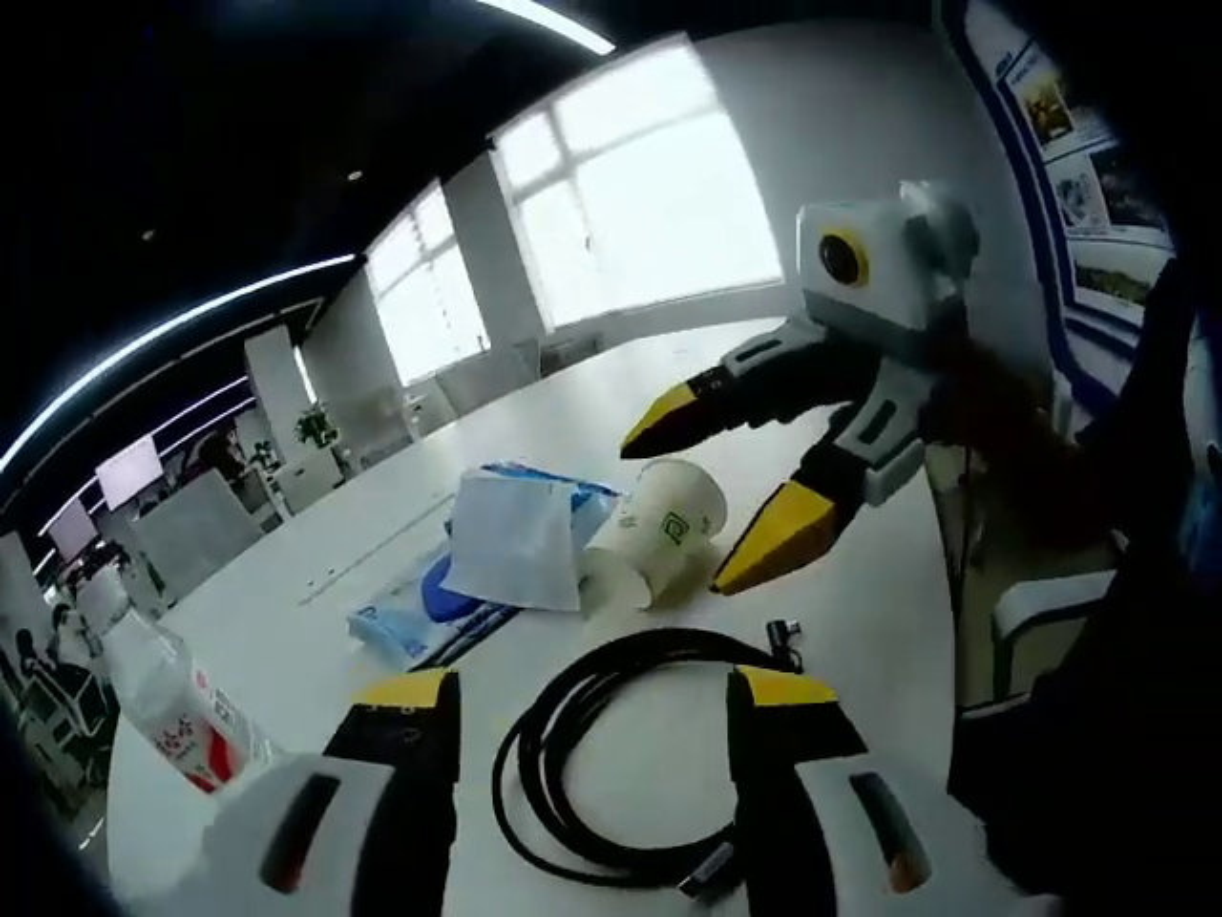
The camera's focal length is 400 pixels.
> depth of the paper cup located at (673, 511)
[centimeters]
24.0 cm
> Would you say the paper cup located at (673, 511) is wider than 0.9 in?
yes
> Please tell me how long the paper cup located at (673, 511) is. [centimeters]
10.1 cm
